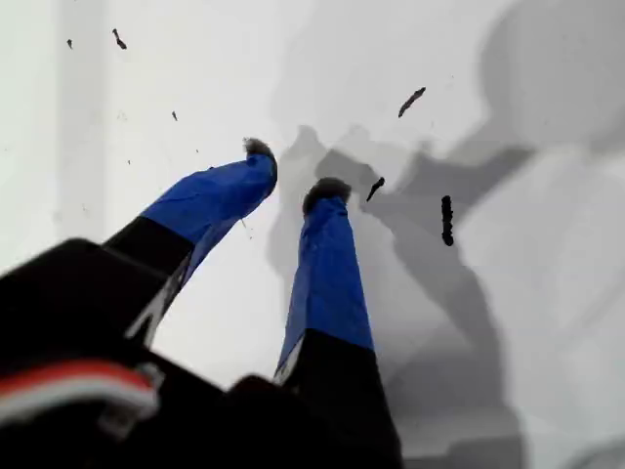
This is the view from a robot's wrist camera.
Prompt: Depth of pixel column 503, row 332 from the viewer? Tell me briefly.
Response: About 181 millimeters.

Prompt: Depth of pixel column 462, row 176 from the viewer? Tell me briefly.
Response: About 174 millimeters.

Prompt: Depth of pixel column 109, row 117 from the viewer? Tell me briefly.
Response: About 254 millimeters.

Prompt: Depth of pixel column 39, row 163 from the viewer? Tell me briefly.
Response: About 293 millimeters.

